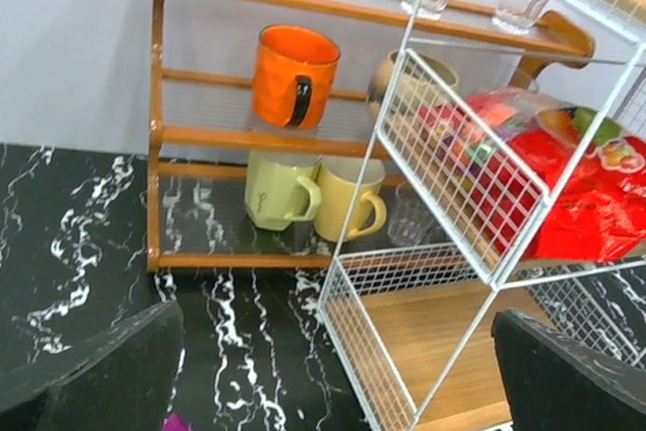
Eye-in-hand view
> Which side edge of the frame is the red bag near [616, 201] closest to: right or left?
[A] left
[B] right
B
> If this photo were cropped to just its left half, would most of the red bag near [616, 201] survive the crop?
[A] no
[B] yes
A
